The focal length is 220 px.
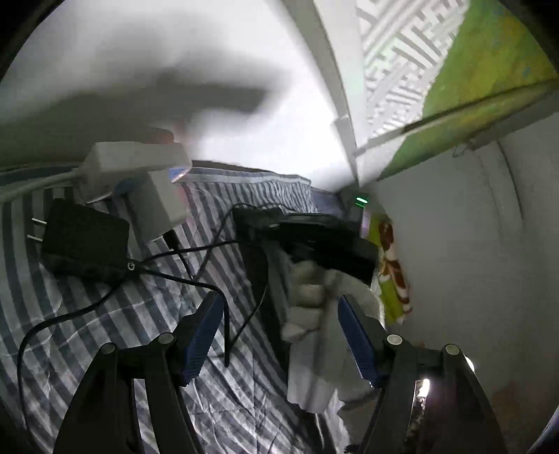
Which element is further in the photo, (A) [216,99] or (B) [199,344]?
(A) [216,99]

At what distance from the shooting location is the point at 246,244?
1.232 ft

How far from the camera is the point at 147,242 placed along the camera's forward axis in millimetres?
207

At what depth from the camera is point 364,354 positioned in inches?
2.86

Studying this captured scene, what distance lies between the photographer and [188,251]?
25.4 cm

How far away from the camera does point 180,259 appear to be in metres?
0.243

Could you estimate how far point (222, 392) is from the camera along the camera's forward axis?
0.648 ft

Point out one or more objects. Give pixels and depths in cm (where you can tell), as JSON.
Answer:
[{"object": "plain white wall", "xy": [244, 41]}, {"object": "blue-and-white striped bedsheet", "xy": [147, 307], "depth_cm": 17.6}]

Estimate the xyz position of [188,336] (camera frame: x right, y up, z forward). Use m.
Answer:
(-0.036, -0.040, 0.073)

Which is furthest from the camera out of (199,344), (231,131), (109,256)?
(231,131)

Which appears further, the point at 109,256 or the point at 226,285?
the point at 226,285

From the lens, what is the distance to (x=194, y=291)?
24.0 centimetres

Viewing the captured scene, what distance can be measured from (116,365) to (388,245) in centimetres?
179.8

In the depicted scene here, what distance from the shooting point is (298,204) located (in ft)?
2.341

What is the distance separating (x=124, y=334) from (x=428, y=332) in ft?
7.193

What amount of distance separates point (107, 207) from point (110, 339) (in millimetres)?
134

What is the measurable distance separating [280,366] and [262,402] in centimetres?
7.8

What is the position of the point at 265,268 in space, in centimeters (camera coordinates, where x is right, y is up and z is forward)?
(-2.5, -6.2, 40.3)
